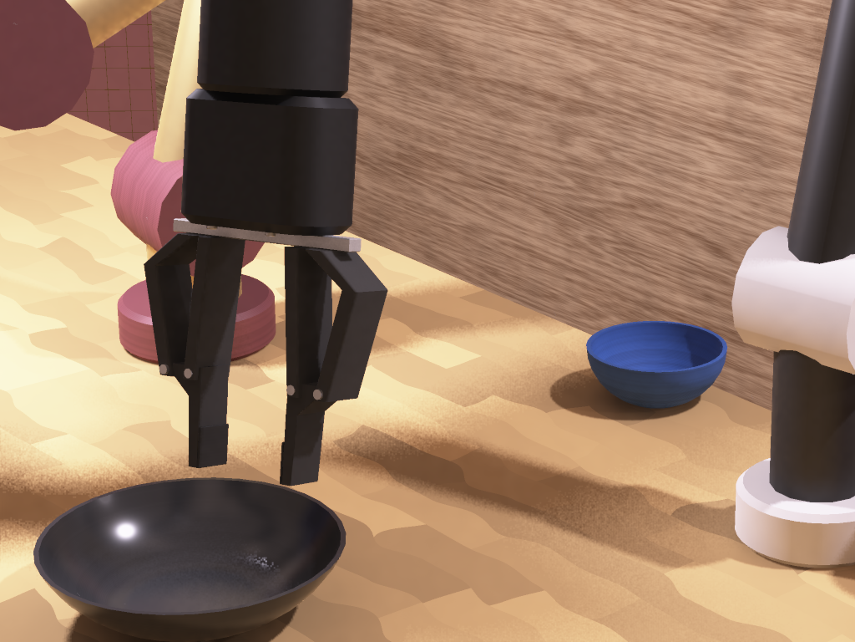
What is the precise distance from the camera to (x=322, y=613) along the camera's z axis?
1.41 meters

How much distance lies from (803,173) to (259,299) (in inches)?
20.21

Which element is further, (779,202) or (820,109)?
(779,202)

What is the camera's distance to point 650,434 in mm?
1642

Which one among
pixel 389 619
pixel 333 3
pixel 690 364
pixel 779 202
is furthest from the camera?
pixel 779 202

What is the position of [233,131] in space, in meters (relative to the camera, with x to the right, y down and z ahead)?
(-0.085, -0.083, 1.075)

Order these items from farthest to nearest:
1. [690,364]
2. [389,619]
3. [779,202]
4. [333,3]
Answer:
[779,202]
[690,364]
[389,619]
[333,3]

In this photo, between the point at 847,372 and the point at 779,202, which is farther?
the point at 779,202

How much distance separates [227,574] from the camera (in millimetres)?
1450

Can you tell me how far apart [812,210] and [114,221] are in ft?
2.72

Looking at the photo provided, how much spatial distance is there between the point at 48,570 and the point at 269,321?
0.44 metres

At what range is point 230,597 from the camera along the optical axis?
1422mm

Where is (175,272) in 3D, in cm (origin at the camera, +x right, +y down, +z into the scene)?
(-11.6, -2.2, 113.0)

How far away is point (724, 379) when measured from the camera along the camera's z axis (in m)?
2.26

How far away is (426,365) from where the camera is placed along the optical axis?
1.76 metres

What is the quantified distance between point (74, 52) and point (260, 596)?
1.176 ft

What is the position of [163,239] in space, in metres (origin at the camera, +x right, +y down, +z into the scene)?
(-0.186, -0.057, 1.730)

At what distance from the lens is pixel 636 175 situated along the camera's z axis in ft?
7.53

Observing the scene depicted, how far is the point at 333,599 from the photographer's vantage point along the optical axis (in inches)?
56.14

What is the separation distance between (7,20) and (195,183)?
44.3 centimetres

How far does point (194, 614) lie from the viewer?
132.4 cm

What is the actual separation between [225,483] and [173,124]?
1.171 ft
